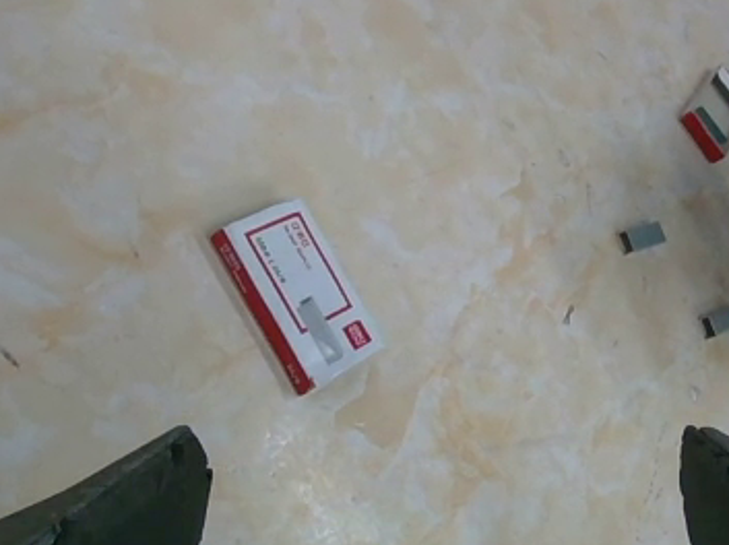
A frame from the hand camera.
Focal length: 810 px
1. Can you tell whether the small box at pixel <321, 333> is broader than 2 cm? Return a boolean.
True
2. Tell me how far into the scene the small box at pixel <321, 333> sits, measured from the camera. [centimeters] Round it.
Its depth is about 30 cm.
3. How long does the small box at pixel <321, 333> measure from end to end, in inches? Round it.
around 3 in
